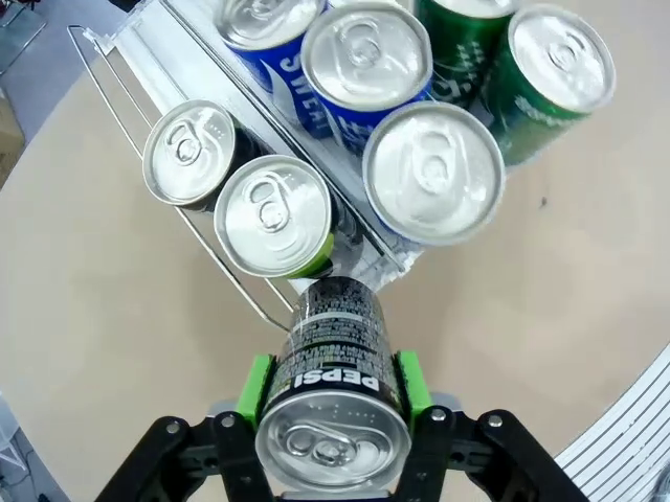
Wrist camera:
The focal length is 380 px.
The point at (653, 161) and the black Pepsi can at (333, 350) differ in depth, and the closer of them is the black Pepsi can at (333, 350).
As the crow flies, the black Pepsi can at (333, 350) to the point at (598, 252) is 25.2 centimeters.
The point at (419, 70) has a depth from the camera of 13.3 centimeters.
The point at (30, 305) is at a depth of 32.4 centimeters.
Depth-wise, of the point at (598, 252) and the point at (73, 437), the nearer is the point at (598, 252).
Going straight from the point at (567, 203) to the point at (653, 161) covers 11.0 centimeters.
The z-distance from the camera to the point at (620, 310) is 25.0 centimeters.
